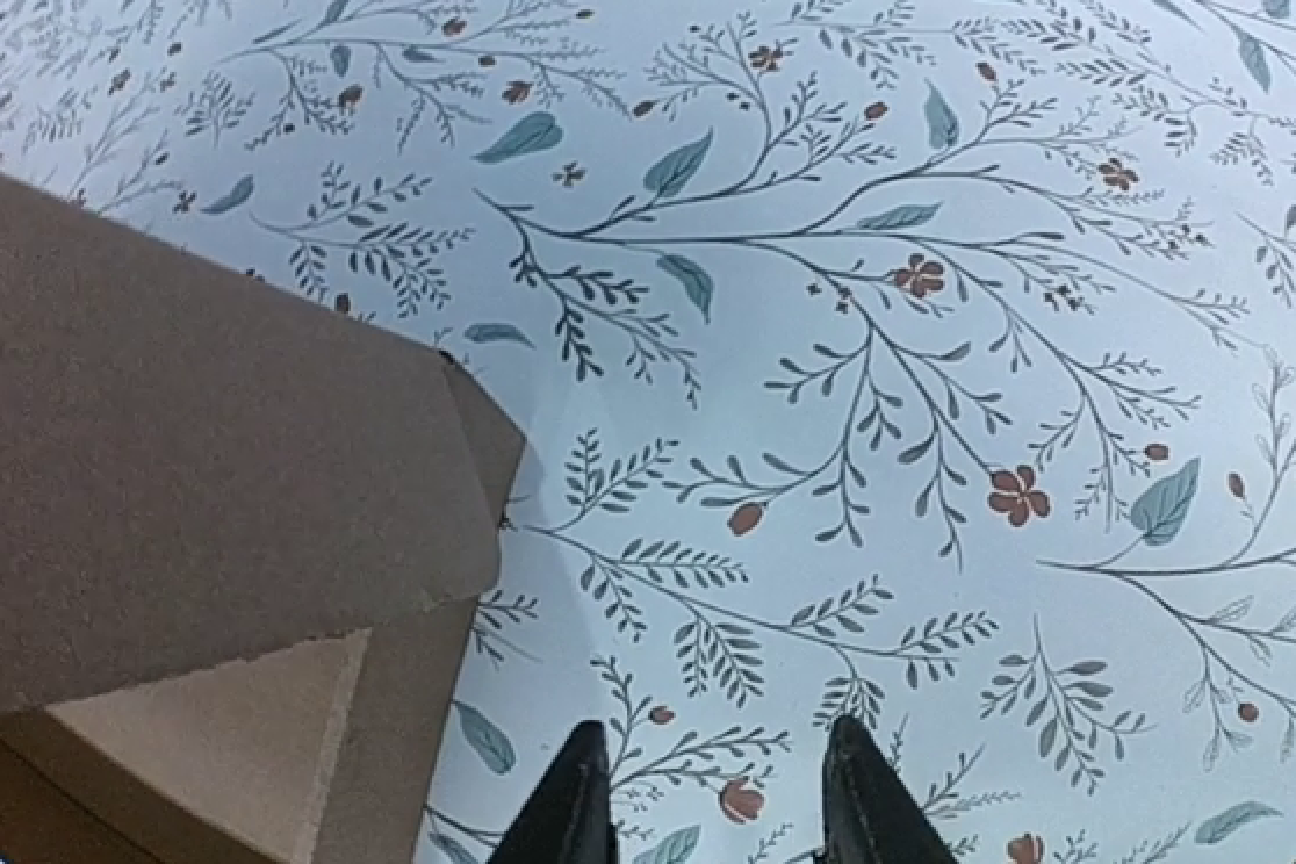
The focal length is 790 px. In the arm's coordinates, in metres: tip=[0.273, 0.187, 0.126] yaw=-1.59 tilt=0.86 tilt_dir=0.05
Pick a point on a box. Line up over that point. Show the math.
Box: pixel (233, 488)
Where the gripper would land: (749, 716)
Offset right in the picture ≈ -0.062 m
Offset up in the picture ≈ 0.031 m
Picture right, in the arm's axes = (cos(yaw), sin(yaw)) = (cos(-1.59), sin(-1.59)) = (-0.019, -1.000)
Picture up, in the arm's axes = (-sin(yaw), cos(yaw)) = (1.000, -0.019)
Move = offset right × picture right + offset up × picture up = -0.062 × (-0.019, -1.000) + 0.031 × (1.000, -0.019) = (0.032, 0.061) m
New position = tip + move = (0.273, 0.187) + (0.032, 0.061) = (0.305, 0.248) m
Distance to move = √(0.032² + 0.061²) = 0.069 m
Lined up before the move (within 0.02 m)? 0.069 ≥ 0.02, so no
